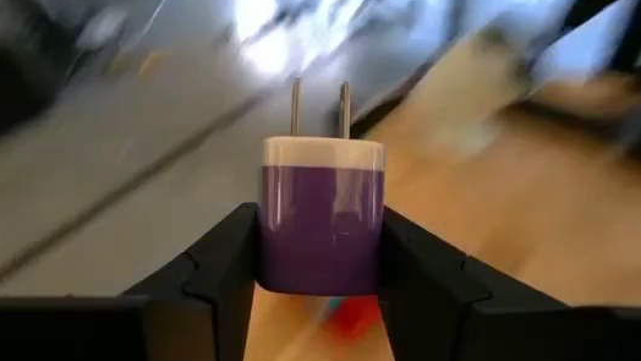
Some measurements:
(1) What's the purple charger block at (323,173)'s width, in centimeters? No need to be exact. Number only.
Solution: 3
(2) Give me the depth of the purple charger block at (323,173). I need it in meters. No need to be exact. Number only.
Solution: 0.09
